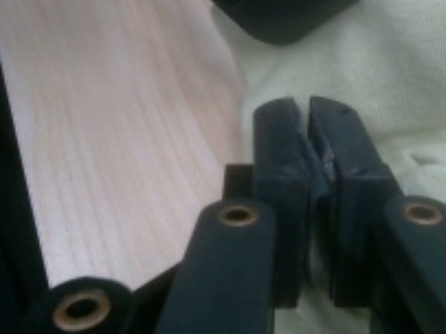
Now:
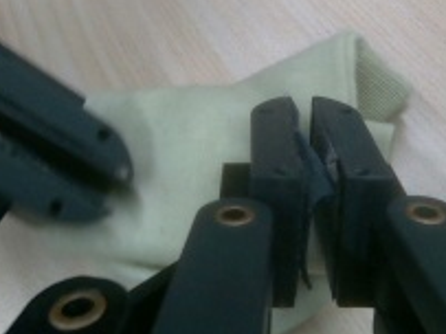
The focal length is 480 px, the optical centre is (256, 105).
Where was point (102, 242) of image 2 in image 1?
hidden
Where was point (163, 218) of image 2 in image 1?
hidden
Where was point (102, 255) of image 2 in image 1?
hidden
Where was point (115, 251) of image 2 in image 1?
hidden
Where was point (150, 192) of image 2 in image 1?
hidden
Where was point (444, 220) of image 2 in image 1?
on the gripper
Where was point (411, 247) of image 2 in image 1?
on the gripper
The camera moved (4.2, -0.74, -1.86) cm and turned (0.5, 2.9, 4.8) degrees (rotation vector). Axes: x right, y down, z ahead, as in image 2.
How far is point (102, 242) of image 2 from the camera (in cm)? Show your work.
Same point in image 1: hidden, so can't triangulate
Depth ≈ 11.3 cm
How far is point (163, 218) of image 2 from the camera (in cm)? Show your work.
Same point in image 1: hidden, so can't triangulate
Depth ≈ 10.8 cm
